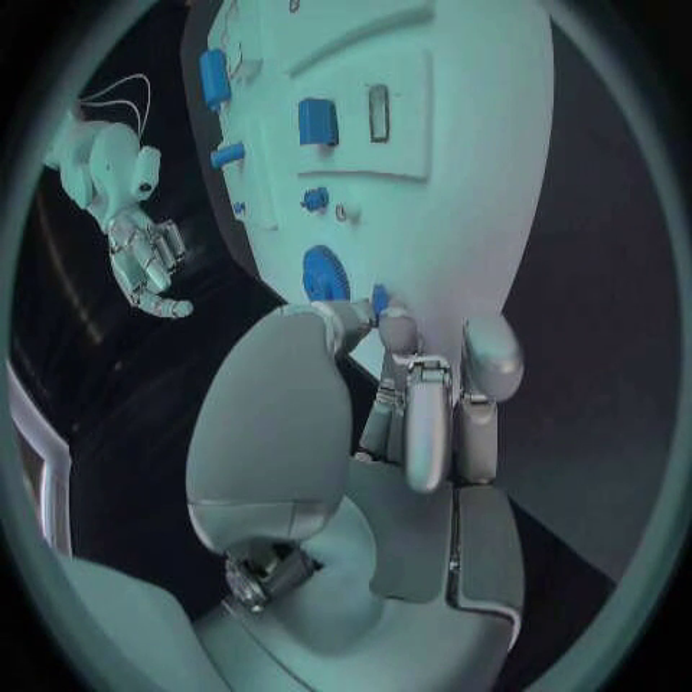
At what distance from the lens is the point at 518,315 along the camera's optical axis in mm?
98

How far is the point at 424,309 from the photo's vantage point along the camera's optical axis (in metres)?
0.153

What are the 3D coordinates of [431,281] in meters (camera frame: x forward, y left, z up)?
(0.135, -0.061, 0.038)

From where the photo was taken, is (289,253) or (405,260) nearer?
(405,260)

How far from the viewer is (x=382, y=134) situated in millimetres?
90

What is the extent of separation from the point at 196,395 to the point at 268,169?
82.6 cm

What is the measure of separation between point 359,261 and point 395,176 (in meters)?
0.077

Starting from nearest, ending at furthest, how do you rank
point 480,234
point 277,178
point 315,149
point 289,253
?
point 480,234, point 315,149, point 277,178, point 289,253

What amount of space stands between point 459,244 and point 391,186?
55 millimetres

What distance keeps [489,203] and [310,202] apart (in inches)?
5.31

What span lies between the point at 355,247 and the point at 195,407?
33.73 inches

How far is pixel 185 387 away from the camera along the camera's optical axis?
27.54 inches

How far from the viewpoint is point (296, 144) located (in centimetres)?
13.9

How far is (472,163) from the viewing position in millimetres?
74

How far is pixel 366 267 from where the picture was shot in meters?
0.175

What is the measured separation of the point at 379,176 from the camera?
4.54 inches

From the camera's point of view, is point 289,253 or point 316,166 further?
point 289,253

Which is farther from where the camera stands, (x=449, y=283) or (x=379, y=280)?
(x=379, y=280)

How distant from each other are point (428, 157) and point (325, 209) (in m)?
0.109

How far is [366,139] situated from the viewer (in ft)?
0.324

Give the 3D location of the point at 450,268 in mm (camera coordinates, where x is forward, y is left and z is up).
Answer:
(119, -68, 42)

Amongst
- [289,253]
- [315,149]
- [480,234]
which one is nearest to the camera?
[480,234]

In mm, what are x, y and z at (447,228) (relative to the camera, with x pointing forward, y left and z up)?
(105, -61, 59)
